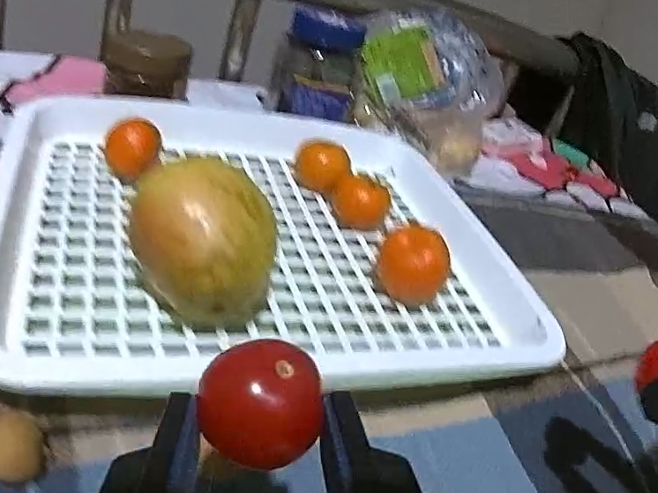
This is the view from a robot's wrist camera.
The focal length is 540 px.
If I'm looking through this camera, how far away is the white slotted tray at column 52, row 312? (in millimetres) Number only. 239
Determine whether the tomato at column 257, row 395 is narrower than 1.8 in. yes
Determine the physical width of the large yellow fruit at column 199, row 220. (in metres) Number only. 0.064
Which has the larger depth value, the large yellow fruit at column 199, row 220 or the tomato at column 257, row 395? large yellow fruit
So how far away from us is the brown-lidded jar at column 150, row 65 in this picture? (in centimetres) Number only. 39.7
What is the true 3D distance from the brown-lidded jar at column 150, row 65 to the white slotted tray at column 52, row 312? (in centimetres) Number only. 23.9
